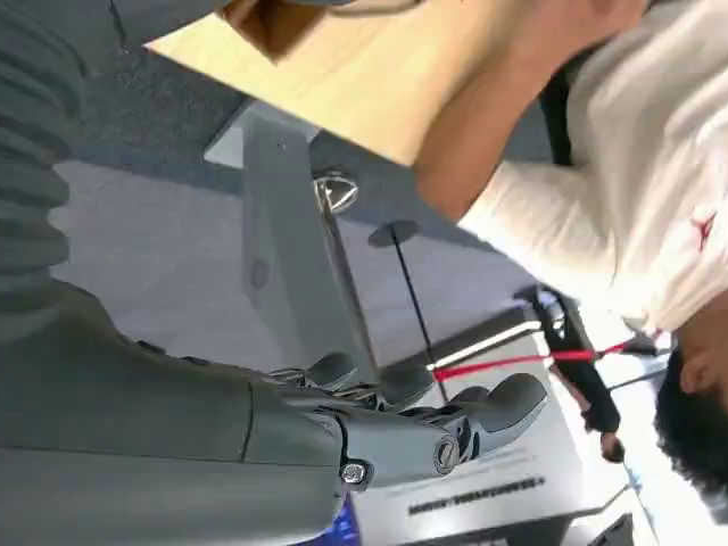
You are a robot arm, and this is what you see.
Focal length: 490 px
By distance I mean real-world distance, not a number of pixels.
distance from the point at column 471, row 91 to the point at column 402, row 147: 139 millimetres
the point at column 667, row 231 depth value: 653 millimetres
depth reading for the point at column 455, row 89: 610 millimetres
